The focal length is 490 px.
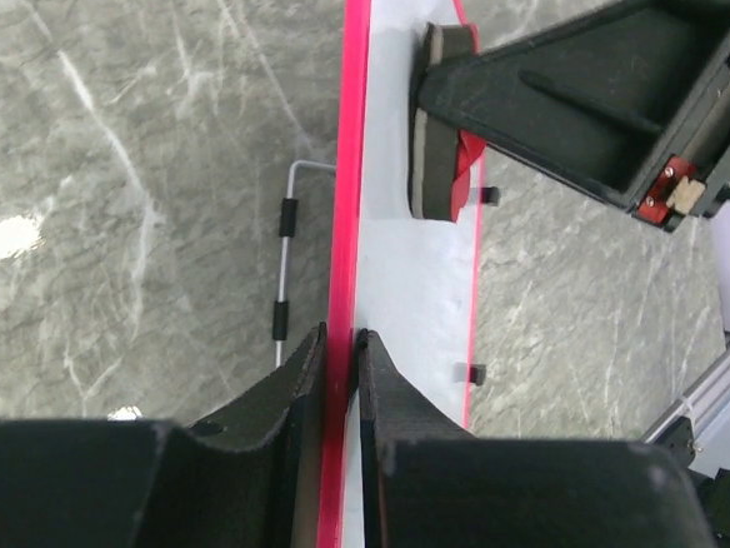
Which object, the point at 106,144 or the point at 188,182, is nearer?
the point at 106,144

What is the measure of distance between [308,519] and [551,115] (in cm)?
13.9

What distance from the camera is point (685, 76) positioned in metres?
0.145

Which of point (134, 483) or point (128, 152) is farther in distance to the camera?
point (128, 152)

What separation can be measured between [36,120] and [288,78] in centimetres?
15.0

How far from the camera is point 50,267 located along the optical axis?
26.7cm

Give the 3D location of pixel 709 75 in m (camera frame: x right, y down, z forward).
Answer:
(0.095, -0.054, 0.134)

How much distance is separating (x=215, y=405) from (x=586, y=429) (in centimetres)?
41.2

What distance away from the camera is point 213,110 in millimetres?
305

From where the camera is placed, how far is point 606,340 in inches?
21.18

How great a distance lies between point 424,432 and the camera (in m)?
0.074

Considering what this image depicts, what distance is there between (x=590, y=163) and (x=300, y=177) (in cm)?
21.8

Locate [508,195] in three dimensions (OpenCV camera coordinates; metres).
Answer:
(0.129, -0.070, 0.442)

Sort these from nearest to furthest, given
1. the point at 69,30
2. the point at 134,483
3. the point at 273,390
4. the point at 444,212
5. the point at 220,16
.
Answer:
1. the point at 134,483
2. the point at 273,390
3. the point at 444,212
4. the point at 69,30
5. the point at 220,16

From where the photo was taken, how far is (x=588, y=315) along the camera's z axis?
51.7 cm

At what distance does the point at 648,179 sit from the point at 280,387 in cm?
12.3

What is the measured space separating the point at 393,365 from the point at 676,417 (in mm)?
672

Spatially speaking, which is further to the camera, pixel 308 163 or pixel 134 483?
pixel 308 163

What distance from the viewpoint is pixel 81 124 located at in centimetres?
27.0

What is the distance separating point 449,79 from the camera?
16.7 centimetres

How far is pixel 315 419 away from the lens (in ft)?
0.354

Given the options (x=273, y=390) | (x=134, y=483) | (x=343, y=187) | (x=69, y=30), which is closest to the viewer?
(x=134, y=483)

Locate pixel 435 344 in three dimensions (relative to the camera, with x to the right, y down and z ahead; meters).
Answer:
(0.037, 0.037, 0.258)
